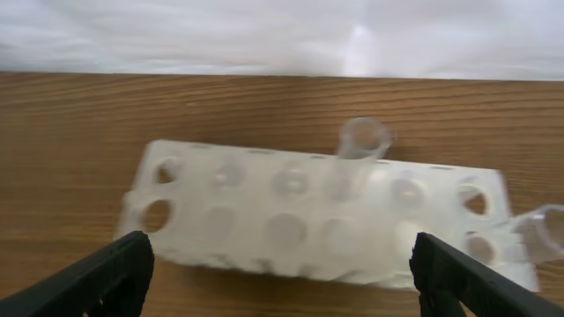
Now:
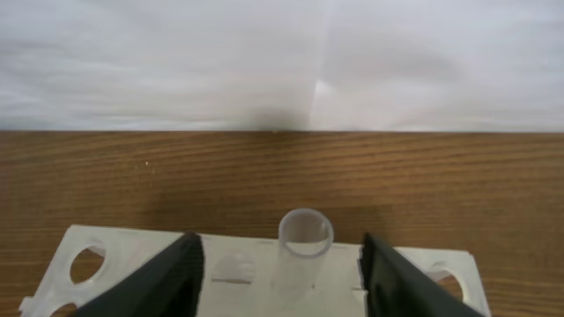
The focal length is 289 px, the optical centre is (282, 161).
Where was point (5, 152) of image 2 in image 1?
[63, 92]
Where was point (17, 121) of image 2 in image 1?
[70, 64]
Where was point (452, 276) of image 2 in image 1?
[480, 195]
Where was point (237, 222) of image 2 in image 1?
hidden
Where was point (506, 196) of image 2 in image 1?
[532, 142]
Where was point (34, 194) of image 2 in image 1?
[93, 129]
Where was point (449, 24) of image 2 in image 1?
out of view
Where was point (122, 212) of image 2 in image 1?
hidden
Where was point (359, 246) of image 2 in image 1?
[400, 162]
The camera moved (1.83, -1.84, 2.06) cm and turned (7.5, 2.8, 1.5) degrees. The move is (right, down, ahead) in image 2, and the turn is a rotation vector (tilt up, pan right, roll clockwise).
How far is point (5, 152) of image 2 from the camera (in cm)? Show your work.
In image 1: (63, 92)
Lens distortion: small
Without the rotation = (63, 92) rotated by (-7.5, -2.8, -1.5) degrees = (44, 135)
Disparity in x = 44 - 5 = 39 px
Pixels from centre = 44 - 282 = -238 px
Depth = (focal length * move right - pixels from centre * move ahead) / disparity = (289 * 1.83 - (-238) * 2.06) / 39 = (528.87 - (-490.28)) / 39 = 1019.15 / 39 = 26.1 cm
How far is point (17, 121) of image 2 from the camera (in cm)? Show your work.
In image 1: (70, 64)
Lens distortion: small
Without the rotation = (70, 64) rotated by (-7.5, -2.8, -1.5) degrees = (53, 107)
Disparity in x = 53 - 17 = 36 px
Pixels from centre = 53 - 282 = -229 px
Depth = (focal length * move right - pixels from centre * move ahead) / disparity = (289 * 1.83 - (-229) * 2.06) / 36 = (528.87 - (-471.74)) / 36 = 1000.61 / 36 = 27.8 cm
